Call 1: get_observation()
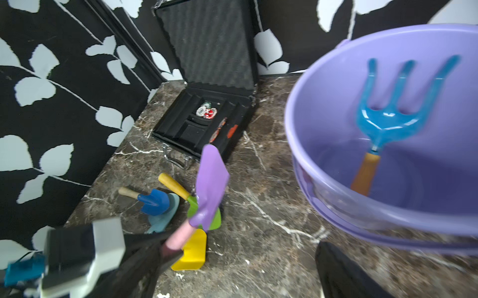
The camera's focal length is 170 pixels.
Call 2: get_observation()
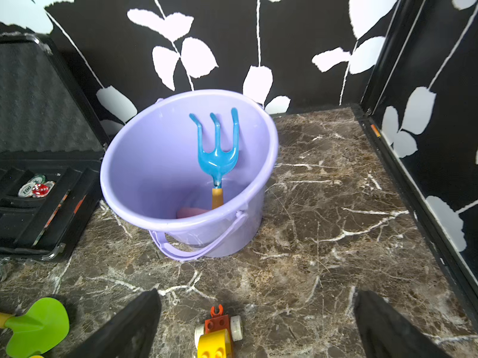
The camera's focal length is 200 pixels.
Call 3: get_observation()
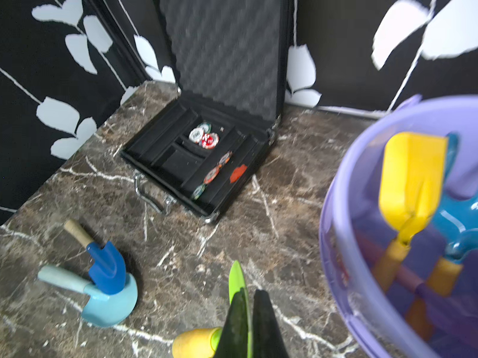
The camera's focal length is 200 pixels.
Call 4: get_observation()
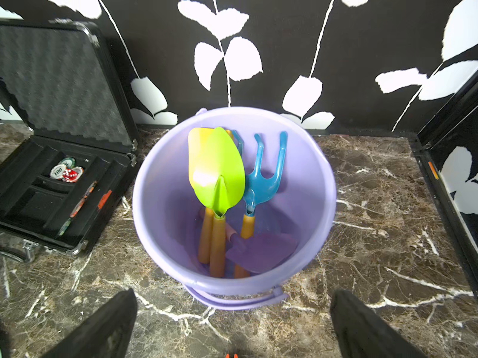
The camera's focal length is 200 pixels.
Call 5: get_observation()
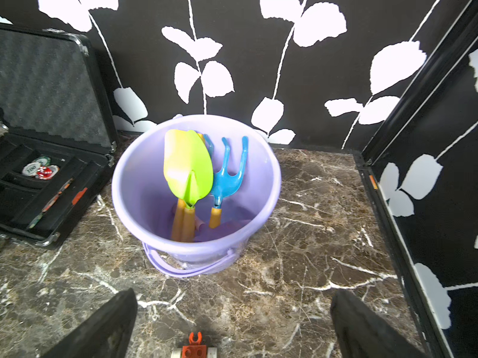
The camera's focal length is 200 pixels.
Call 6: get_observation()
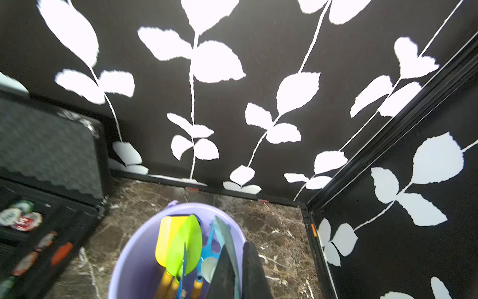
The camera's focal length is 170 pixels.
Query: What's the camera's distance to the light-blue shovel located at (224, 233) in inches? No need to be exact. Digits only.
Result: 4
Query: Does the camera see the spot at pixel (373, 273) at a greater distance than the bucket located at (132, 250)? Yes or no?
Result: yes
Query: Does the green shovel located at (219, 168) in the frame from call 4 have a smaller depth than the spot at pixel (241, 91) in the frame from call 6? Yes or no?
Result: yes
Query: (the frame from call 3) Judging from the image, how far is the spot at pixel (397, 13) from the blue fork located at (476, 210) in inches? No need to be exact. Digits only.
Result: 11
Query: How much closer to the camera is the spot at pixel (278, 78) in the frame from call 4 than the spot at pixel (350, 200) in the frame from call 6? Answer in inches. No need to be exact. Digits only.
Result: 3
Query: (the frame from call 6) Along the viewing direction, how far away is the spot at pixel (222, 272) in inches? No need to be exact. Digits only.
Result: 3
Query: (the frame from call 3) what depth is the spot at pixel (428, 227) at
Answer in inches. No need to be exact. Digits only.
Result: 8
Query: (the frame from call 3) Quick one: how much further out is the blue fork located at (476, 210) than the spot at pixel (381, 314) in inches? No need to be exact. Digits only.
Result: 3
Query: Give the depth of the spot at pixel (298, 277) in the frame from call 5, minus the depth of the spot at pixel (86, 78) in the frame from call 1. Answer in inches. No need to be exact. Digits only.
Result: -8
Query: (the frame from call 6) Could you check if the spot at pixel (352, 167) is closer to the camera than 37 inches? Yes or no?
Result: yes
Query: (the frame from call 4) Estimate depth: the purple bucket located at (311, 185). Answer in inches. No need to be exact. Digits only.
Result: 10
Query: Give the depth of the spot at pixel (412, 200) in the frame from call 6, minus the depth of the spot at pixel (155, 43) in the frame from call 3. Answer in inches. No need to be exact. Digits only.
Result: -8
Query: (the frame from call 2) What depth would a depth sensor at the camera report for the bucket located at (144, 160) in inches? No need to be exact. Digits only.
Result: 12
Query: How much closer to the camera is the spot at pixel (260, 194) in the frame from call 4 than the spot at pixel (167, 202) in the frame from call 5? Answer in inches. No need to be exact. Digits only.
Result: 3
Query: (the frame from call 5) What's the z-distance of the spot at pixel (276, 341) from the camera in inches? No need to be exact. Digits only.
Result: 12
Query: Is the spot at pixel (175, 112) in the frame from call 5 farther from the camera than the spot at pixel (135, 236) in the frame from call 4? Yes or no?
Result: yes
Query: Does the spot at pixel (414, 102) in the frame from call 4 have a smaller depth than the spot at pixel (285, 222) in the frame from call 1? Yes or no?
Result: no
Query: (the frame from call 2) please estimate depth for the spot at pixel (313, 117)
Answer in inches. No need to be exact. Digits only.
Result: 20
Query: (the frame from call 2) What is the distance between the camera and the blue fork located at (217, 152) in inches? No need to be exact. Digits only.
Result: 13
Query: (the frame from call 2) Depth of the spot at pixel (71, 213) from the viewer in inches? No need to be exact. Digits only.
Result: 17
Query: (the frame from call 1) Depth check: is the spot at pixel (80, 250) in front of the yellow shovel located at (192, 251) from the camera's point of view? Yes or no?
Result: yes
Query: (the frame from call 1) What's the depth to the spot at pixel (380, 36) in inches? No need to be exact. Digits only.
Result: 8
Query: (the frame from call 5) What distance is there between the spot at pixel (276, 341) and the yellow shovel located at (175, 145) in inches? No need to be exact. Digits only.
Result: 13
